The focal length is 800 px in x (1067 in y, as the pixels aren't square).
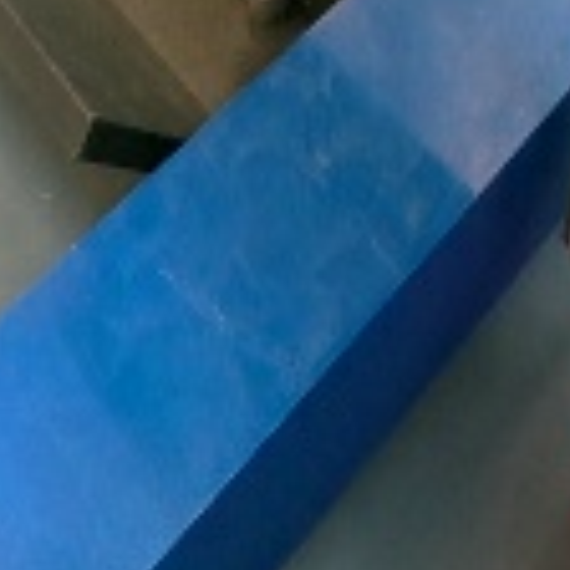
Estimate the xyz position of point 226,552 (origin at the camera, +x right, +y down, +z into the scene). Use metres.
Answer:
(-0.008, 0.028, 0.114)

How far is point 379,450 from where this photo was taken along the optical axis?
14.1 centimetres

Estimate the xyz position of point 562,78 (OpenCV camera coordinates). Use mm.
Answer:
(45, -25, 123)

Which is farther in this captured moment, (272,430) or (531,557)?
(531,557)

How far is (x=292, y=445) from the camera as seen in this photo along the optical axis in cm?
11.2

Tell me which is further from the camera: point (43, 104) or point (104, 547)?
point (43, 104)

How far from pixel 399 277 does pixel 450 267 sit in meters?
0.01

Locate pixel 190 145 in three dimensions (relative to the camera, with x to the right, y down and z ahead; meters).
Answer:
(-0.014, -0.016, 0.125)

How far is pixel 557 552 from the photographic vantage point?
130 mm

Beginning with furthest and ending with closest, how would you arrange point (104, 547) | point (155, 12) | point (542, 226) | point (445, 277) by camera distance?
point (155, 12) > point (542, 226) > point (445, 277) > point (104, 547)

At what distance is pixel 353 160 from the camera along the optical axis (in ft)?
0.40

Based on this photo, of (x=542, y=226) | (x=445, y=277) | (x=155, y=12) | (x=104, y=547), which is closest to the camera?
(x=104, y=547)

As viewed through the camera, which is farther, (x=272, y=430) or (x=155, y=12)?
(x=155, y=12)

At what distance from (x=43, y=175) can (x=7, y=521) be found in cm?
8.1

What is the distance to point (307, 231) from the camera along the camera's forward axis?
0.381 feet

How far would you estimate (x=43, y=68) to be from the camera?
5.30 inches

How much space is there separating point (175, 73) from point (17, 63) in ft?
0.13

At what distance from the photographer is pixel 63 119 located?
132 millimetres

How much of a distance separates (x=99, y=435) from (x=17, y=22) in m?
0.06

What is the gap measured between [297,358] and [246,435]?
0.40 inches

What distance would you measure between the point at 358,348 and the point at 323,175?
21mm

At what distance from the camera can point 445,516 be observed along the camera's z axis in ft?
0.44

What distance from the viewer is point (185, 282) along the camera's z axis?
0.12 m
